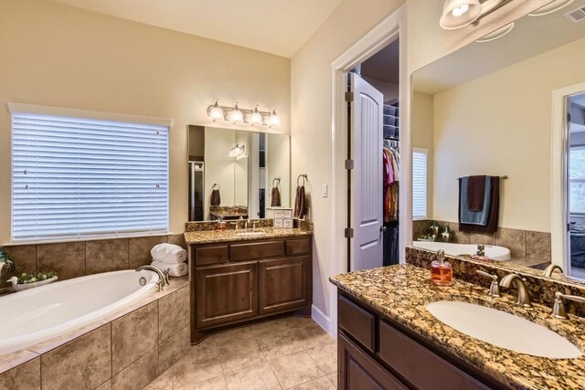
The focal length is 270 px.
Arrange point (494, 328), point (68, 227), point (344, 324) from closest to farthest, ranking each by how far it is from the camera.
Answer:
point (494, 328) < point (344, 324) < point (68, 227)

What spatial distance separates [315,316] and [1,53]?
3.48 metres

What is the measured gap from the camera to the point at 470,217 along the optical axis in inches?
51.5

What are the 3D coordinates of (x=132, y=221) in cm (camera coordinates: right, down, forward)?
(-153, 25, 253)

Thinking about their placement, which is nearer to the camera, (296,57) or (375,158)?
(375,158)

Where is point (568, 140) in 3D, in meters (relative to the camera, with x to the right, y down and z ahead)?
(0.99, -0.20, 0.96)

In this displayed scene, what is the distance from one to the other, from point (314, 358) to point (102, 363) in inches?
54.9

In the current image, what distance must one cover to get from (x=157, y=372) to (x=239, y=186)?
1.75 meters

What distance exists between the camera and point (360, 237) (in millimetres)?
2373

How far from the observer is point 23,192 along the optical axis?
217cm

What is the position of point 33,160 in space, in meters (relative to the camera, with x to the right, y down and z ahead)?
(-2.14, -0.29, 2.19)

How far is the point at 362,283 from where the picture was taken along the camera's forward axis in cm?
121

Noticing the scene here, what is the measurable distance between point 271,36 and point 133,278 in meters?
2.67

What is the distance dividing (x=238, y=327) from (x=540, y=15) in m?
2.84

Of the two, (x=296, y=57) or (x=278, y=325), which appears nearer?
(x=278, y=325)

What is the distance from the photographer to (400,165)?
1610mm

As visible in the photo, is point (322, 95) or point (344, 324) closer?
point (344, 324)

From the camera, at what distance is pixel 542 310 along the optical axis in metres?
0.92

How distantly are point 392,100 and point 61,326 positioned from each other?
3955 mm

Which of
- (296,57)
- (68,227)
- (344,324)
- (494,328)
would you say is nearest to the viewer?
(494,328)

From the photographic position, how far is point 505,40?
3.70 feet

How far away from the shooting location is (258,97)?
304 cm

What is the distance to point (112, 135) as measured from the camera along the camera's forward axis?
2451 millimetres
